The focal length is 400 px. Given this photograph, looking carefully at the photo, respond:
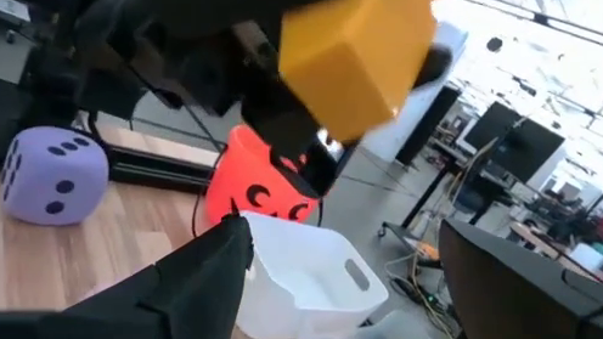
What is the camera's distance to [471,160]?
305.5cm

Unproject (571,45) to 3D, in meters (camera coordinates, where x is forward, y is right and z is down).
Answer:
(4.339, 3.029, -1.389)

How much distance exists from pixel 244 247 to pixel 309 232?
1.560ft

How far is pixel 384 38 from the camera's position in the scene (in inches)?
4.07

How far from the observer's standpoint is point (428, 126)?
6073 millimetres

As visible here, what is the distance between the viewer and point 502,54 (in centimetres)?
486.9

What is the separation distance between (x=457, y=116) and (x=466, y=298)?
5.84 metres

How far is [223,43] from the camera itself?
0.16 metres

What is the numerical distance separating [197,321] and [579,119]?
5.24 meters

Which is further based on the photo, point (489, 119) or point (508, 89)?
point (508, 89)

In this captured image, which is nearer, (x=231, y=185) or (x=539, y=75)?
(x=231, y=185)

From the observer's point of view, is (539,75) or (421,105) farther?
(421,105)

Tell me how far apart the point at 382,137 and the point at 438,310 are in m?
3.85

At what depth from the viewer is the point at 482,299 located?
3.33 inches

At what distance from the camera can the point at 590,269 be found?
247.3 centimetres

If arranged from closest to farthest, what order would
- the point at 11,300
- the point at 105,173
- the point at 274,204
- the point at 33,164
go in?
the point at 11,300 < the point at 33,164 < the point at 105,173 < the point at 274,204

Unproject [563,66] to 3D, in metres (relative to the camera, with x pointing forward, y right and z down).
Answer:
(4.416, 2.980, -1.176)

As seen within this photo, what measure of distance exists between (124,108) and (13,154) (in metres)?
0.23

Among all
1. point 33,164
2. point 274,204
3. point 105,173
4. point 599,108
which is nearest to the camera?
point 33,164

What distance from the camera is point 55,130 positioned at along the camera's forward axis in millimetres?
423

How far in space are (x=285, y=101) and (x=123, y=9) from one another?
89 millimetres

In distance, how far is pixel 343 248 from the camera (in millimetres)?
593

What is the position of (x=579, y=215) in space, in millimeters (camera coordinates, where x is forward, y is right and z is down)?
(2908, 2075, 344)
